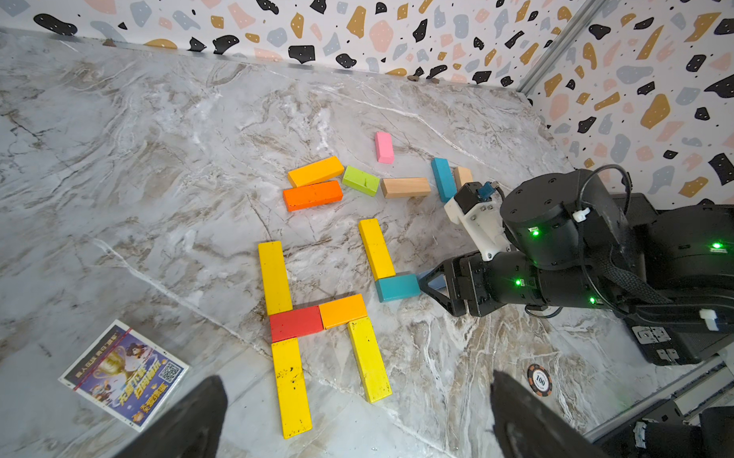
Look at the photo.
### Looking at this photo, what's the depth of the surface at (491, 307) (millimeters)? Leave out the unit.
319

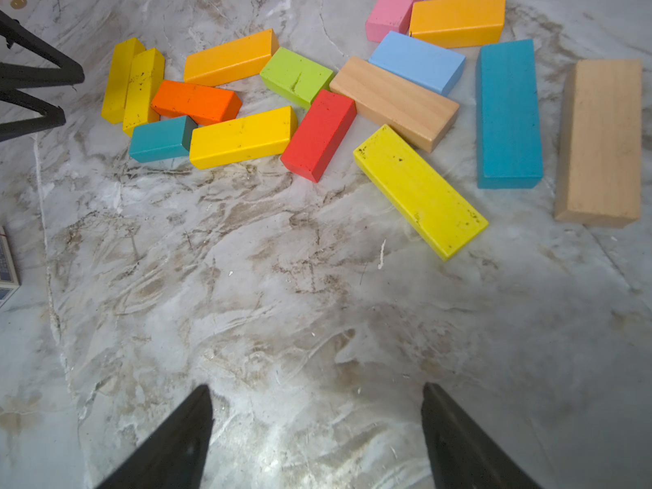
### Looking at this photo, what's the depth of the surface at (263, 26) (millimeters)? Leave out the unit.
263

